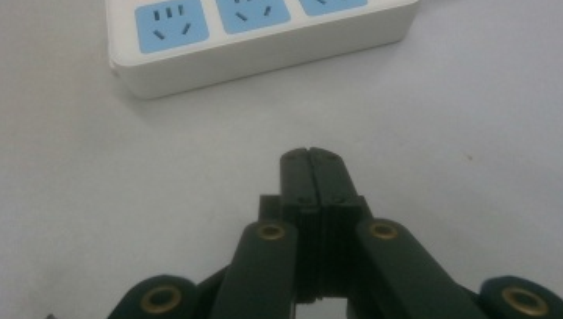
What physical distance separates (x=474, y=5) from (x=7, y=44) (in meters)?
0.29

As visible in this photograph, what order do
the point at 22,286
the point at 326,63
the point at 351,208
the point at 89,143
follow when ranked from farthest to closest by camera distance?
1. the point at 326,63
2. the point at 89,143
3. the point at 22,286
4. the point at 351,208

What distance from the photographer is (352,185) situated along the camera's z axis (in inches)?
3.51

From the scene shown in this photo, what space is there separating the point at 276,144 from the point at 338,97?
0.04 metres

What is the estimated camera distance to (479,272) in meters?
0.15

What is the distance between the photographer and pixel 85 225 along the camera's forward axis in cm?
15.5

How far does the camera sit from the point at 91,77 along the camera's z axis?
0.628 ft

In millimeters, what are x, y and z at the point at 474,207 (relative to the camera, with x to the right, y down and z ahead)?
(90, 22, 159)

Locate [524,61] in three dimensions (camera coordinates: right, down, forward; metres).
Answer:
(0.141, -0.057, 0.196)

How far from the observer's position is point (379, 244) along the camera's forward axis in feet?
0.23

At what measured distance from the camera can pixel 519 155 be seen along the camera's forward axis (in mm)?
170

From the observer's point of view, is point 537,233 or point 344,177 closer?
point 344,177

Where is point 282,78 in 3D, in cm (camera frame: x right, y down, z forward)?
(0.0, -4.5, 19.1)

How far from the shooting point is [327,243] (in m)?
0.08

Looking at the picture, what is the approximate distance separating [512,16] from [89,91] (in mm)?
258

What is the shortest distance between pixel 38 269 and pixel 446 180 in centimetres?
19.0

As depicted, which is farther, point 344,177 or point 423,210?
point 423,210

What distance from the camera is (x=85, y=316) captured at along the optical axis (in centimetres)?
13.9

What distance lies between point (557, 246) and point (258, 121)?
0.15 m

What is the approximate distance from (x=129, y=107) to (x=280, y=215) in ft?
0.44

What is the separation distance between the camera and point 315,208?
82mm

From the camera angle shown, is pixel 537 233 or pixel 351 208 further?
pixel 537 233

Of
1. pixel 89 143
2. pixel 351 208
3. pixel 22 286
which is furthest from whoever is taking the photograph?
pixel 89 143
